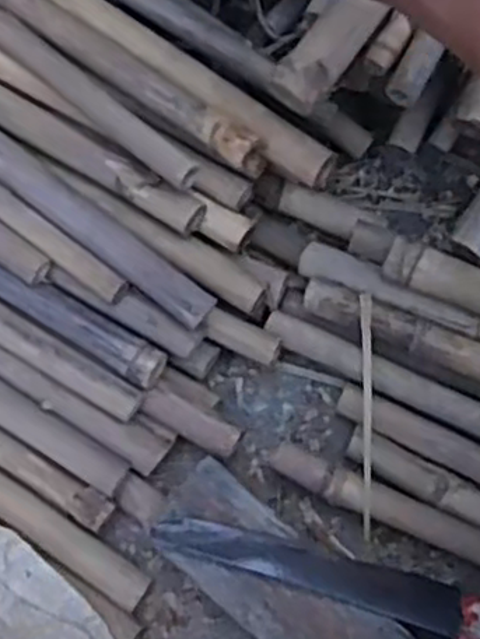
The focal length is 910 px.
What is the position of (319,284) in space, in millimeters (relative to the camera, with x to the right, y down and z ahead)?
(65, -29, 728)

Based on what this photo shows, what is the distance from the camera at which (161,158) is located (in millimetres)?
654

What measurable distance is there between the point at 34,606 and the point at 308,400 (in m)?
0.268

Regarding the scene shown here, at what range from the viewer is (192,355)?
2.448 ft

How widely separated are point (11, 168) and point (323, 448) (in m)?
0.339

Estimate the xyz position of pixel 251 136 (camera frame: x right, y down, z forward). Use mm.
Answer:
(8, -132, 644)

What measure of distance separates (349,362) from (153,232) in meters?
0.186

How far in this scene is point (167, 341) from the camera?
71.8 centimetres

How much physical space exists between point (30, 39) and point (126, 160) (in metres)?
0.119

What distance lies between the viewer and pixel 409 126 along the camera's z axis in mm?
735

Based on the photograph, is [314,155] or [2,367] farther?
[2,367]

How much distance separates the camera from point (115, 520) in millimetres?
756

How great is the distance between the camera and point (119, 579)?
0.729 m

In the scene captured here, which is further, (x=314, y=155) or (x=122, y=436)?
(x=122, y=436)

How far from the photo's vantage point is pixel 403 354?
0.708m

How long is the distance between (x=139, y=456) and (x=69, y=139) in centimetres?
25.4

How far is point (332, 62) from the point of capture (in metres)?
0.624

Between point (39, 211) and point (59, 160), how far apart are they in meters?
0.044

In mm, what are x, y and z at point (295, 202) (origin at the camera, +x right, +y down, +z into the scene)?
(48, -101, 771)

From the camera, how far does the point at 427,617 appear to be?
0.654 m
